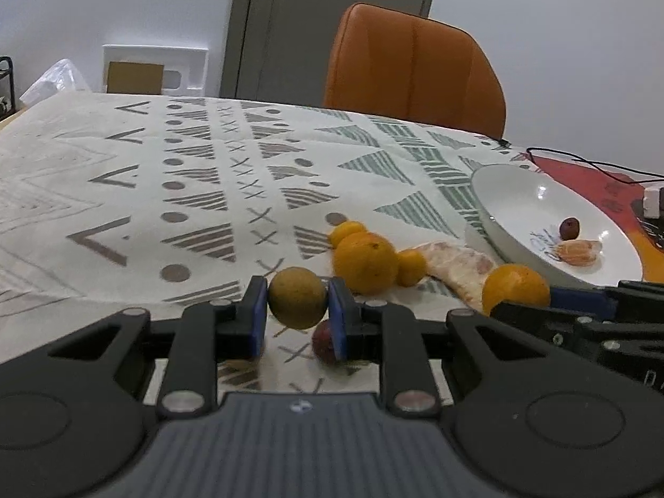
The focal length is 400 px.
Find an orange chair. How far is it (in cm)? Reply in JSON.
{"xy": [409, 71], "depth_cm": 83.3}
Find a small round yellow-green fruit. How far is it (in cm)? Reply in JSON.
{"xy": [297, 297], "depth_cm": 13.4}
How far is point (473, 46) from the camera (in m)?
0.847
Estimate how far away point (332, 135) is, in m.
0.459
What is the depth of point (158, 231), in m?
0.254
